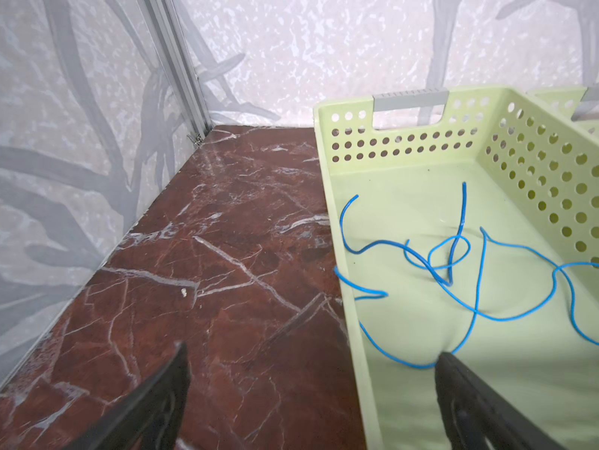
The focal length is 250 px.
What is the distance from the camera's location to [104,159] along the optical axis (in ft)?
1.048

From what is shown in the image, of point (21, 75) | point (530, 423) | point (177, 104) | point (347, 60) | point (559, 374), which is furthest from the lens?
point (177, 104)

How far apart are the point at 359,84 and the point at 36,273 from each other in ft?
1.479

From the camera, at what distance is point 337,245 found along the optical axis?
140 millimetres

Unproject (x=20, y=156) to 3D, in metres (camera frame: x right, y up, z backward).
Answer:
(-0.257, 0.059, -0.246)

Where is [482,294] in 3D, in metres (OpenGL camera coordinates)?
(0.147, -0.052, -0.194)

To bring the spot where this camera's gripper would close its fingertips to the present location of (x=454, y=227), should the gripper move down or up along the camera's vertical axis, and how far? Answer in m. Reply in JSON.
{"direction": "up", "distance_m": 0.048}

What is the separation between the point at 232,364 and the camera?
184mm

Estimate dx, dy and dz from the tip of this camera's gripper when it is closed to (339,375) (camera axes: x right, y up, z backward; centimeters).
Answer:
(2.3, -4.6, -7.5)

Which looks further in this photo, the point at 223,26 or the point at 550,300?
the point at 223,26

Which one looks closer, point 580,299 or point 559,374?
point 559,374

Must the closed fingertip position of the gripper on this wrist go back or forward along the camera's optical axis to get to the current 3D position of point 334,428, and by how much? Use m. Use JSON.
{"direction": "forward", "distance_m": 0.058}

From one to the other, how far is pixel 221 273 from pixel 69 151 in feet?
0.705

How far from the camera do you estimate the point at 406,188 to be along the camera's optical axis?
28.2 cm

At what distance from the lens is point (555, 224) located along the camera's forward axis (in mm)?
205

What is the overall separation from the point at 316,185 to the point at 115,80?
0.913ft

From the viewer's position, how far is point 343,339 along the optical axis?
0.609 feet

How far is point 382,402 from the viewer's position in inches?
6.09

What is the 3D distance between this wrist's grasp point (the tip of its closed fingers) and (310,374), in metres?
0.090

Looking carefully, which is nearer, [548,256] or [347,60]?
[548,256]

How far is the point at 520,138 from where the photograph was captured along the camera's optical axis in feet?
0.780

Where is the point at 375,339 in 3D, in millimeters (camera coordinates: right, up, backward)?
(56, -77, -180)

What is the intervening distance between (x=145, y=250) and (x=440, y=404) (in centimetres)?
27.5

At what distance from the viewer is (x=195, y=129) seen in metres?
0.462

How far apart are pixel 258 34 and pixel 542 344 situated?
0.454 metres

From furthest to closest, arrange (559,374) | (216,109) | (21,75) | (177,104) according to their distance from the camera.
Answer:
(216,109)
(177,104)
(21,75)
(559,374)

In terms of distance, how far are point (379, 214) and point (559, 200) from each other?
14.8 cm
